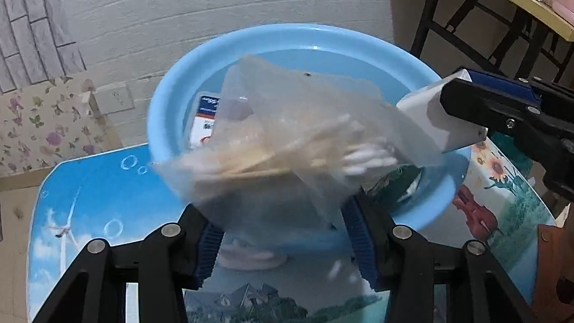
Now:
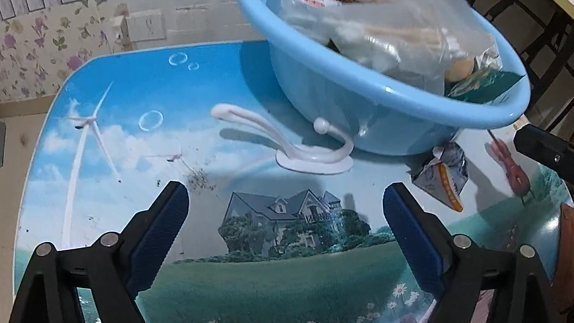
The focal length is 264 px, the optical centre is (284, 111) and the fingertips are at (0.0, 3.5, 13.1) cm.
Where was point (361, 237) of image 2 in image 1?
[299, 320]
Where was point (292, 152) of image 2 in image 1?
[229, 254]
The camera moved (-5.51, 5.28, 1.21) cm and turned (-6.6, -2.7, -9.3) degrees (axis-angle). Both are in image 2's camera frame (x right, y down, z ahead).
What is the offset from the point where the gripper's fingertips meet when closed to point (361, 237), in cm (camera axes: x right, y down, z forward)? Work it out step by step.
In image 1: (299, 320)
Lens distortion: too large to triangulate
Estimated depth ≈ 15.2 cm
Right of the camera ≈ 5.0 cm
Down from the camera ≈ 8.1 cm
From the fingertips = (right, down, depth) - fingertips = (5.0, 8.1, 15.2) - (0.0, 3.5, 13.1) = (5.0, 4.6, 2.1) cm
Would the fingertips close on that exact spot? no
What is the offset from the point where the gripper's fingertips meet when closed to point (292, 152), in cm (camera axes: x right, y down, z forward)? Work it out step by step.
In image 1: (229, 254)
Lens distortion: too large to triangulate
Estimated depth ≈ 18.4 cm
Right of the camera = (x - centre x) * depth / focal length = (292 - 284) * 18.4 / 264 = 0.6 cm
Down from the camera = (y - centre y) * depth / focal length = (152 - 111) * 18.4 / 264 = 2.9 cm
From the fingertips = (right, down, depth) - fingertips = (0.6, 2.9, 18.4) - (0.0, 3.5, 13.1) = (0.6, -0.6, 5.3) cm
Would the fingertips close on that exact spot? no
